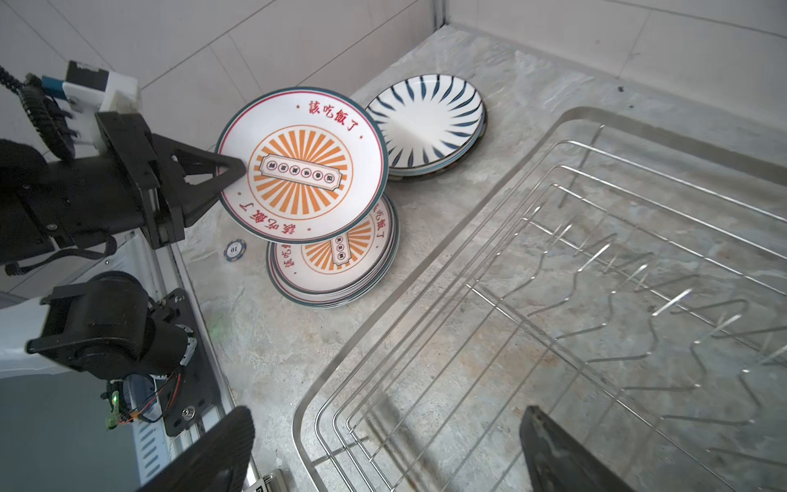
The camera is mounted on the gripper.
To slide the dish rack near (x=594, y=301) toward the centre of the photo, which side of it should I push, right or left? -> Right.
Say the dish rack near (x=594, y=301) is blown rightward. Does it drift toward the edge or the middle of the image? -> The edge.
